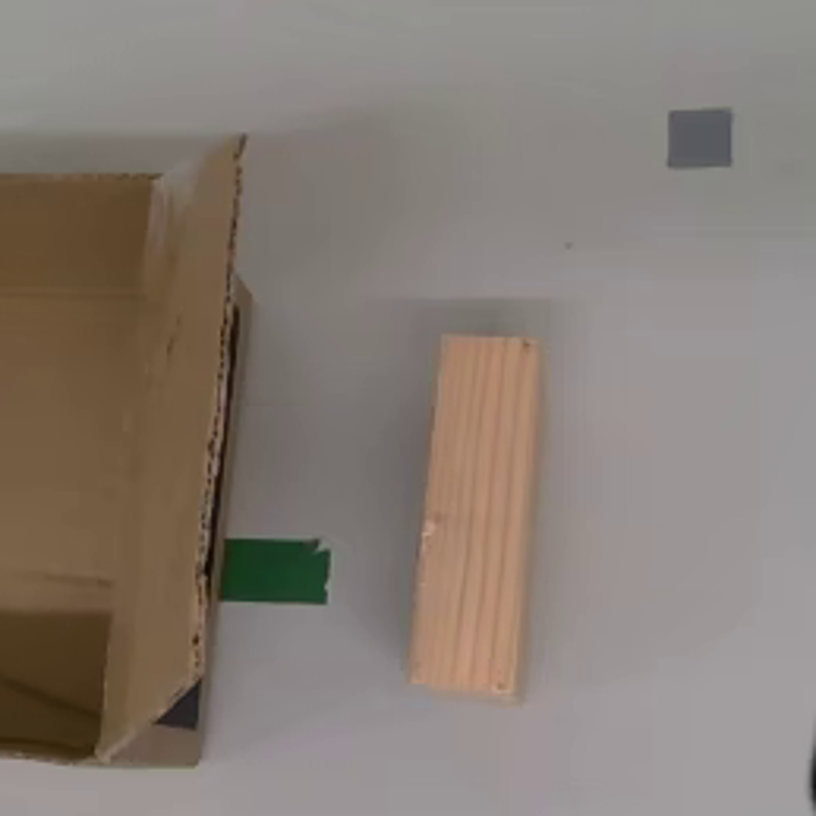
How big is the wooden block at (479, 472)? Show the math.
Real span ≈ 12.4 cm
Edge pixels: (463, 692), (490, 337)
Apparent span = √((490 - 463)² + (692 - 337)²) = 356 px
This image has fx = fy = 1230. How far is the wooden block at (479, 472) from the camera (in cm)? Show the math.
Depth = focal length · real span / apparent span = 1230 · 12.4 / 356 = 42.8 cm
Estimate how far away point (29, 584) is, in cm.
51.0
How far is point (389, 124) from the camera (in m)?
0.525
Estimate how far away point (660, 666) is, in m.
0.453
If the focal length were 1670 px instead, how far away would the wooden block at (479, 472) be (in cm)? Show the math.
Depth = focal length · real span / apparent span = 1670 · 12.4 / 356 = 58.2 cm
